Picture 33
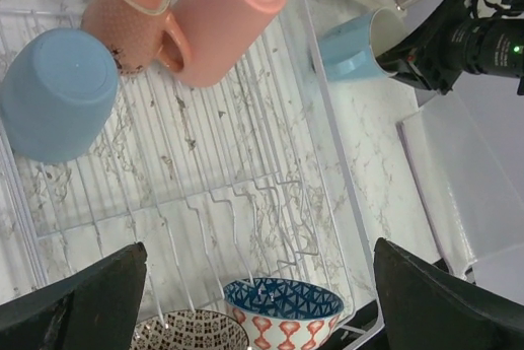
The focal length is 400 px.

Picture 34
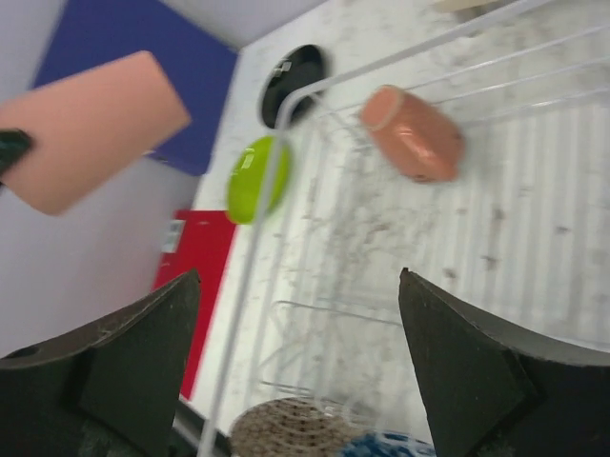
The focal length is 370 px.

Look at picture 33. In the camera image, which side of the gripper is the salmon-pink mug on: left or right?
Left
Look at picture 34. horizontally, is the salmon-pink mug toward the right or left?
Right
